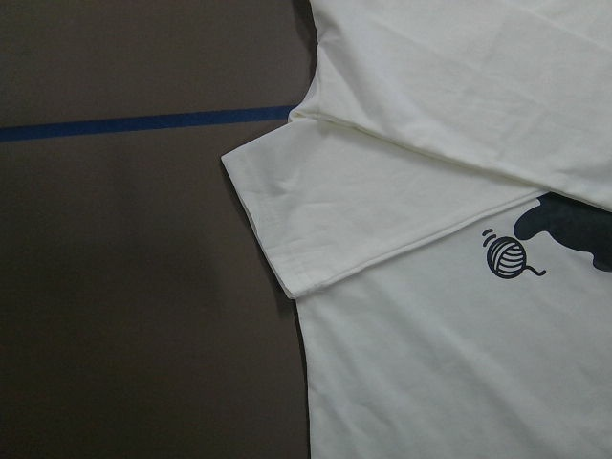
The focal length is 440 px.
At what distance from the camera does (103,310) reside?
11.74 inches

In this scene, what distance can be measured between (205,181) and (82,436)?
18.6cm

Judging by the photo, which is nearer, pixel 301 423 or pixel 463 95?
pixel 301 423

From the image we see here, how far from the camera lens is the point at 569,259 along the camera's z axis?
0.331m

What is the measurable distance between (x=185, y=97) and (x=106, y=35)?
73mm

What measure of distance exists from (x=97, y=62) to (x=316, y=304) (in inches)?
9.19

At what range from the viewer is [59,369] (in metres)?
0.291

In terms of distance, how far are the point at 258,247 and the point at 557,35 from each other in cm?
29.4

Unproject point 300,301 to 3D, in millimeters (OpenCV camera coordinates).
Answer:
(-4, 49, 310)

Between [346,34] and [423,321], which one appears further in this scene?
[346,34]

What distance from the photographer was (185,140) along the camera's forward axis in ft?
1.045

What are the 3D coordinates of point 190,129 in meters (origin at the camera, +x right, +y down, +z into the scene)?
(-0.083, -0.074, 0.320)

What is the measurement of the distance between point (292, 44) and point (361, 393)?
0.852 feet

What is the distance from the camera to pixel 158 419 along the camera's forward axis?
0.293m

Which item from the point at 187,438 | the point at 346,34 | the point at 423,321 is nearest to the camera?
the point at 187,438

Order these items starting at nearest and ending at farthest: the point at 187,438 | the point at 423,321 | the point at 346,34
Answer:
the point at 187,438 < the point at 423,321 < the point at 346,34

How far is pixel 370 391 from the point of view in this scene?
0.307 meters

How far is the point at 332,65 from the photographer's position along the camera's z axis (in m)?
0.336

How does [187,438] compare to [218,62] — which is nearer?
[187,438]

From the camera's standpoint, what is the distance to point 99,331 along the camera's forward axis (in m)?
0.296

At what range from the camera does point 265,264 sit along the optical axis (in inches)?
12.33

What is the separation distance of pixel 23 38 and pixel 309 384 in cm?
31.8

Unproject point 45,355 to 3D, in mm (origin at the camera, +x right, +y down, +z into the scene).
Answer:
(-171, 81, 291)
